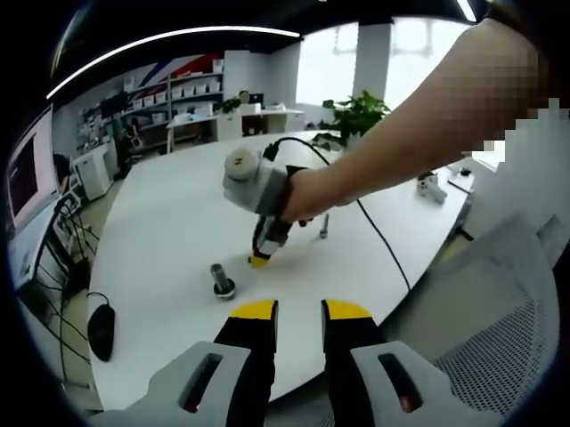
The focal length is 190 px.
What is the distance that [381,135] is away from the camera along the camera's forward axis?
159 millimetres

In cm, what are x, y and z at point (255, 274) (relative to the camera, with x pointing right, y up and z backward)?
(-7.5, -10.0, -31.4)

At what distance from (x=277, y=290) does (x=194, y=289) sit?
0.474ft

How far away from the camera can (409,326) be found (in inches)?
9.19

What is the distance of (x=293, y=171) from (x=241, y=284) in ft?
0.660

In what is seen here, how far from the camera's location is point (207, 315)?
0.783 ft

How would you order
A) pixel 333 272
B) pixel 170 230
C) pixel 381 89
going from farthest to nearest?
pixel 381 89 > pixel 170 230 > pixel 333 272

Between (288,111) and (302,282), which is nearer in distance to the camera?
(302,282)

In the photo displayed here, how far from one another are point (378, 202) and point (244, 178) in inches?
18.19

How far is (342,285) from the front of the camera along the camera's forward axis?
1.004ft

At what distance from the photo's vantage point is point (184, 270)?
298 millimetres

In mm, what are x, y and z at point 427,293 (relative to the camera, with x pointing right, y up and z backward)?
(253, -149, -285)

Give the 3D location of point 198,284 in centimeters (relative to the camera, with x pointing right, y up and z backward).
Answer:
(-17.3, -11.6, -28.1)

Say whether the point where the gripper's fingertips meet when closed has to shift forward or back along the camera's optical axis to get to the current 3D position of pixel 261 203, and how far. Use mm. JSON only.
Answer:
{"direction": "forward", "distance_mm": 101}

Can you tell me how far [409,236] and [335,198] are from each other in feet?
1.082

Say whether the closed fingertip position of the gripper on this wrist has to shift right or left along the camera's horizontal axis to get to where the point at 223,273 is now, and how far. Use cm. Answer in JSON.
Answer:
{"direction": "left", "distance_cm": 10.2}

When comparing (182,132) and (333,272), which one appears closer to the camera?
(333,272)

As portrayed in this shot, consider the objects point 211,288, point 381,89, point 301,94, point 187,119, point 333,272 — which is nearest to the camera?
point 211,288

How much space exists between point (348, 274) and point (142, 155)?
4.914m

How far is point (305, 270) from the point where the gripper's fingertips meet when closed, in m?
0.210

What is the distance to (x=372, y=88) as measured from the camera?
2.159 meters

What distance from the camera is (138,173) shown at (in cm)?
65.6

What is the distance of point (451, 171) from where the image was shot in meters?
1.054

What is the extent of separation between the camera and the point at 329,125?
905 mm

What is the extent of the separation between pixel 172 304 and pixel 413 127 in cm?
40.2

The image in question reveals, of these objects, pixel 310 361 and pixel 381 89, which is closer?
pixel 310 361

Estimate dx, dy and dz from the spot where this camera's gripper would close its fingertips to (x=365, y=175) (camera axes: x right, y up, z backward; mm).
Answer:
(72, 93, -58)
